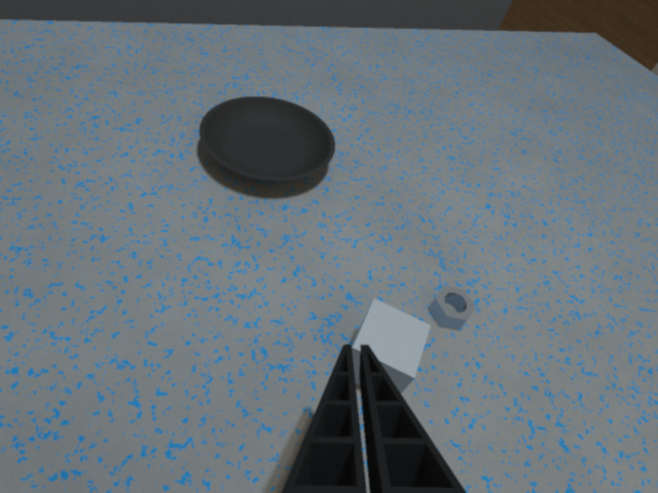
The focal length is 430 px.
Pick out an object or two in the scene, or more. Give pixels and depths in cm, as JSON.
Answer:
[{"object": "cube", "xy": [392, 342], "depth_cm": 18.1}, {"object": "bowl", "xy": [266, 139], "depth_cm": 28.9}, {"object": "nut", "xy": [455, 301], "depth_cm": 23.2}]

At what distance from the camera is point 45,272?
200mm

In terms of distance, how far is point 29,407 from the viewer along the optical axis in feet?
0.54

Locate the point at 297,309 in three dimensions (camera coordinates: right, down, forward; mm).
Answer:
(-16, 32, 214)

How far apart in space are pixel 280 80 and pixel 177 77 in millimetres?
79

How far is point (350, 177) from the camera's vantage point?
0.29 m

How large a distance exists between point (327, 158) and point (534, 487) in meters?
0.20

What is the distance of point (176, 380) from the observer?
18.0 cm

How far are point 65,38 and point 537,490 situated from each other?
0.41 meters

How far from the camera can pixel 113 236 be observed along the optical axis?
0.22 m

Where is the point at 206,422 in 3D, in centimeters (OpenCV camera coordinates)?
(-4.9, 7.1, 17.2)

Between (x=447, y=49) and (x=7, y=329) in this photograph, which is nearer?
(x=7, y=329)

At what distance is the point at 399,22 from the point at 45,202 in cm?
59.3

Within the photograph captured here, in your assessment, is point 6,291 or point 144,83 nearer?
point 6,291

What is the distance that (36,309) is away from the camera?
0.19 meters

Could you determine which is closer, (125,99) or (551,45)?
(125,99)

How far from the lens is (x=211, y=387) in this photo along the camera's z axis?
181 mm

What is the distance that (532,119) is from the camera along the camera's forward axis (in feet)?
1.28
